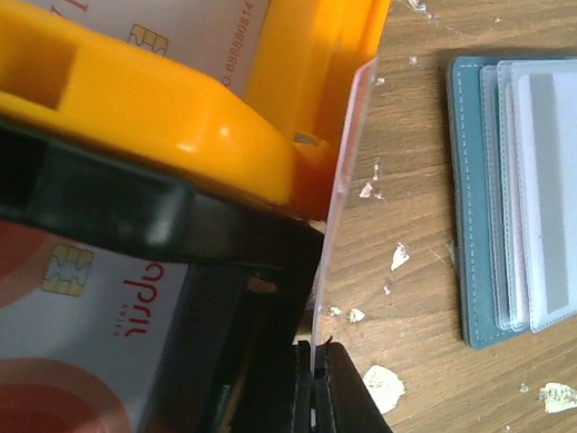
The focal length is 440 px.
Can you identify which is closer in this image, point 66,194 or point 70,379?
point 66,194

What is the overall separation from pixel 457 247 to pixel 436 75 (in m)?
0.06

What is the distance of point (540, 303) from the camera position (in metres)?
0.15

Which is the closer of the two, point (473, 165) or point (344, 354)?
point (344, 354)

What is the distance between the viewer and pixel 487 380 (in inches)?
6.51

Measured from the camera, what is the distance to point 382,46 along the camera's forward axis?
0.465 ft

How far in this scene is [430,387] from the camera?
0.16m

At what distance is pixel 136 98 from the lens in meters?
0.05

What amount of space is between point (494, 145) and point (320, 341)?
88 millimetres

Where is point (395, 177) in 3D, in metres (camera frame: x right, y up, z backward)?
(0.036, 0.013, -0.147)

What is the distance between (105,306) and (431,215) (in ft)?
0.35

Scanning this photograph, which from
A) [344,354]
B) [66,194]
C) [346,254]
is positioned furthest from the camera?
[346,254]

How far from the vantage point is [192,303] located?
0.11 meters

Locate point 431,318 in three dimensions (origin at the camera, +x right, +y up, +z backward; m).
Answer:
(0.052, -0.037, -0.155)

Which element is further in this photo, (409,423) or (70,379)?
(409,423)

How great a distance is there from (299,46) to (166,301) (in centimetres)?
6.7

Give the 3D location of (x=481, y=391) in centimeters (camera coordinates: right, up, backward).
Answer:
(7.5, -6.8, -16.5)

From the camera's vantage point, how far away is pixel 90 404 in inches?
4.17

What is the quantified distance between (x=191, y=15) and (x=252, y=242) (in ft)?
0.23

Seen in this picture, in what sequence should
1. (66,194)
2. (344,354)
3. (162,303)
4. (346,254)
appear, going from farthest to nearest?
(346,254)
(162,303)
(344,354)
(66,194)

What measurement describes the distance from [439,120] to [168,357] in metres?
0.12

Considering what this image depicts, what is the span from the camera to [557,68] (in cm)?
15.0

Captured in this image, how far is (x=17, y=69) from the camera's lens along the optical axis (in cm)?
4.4
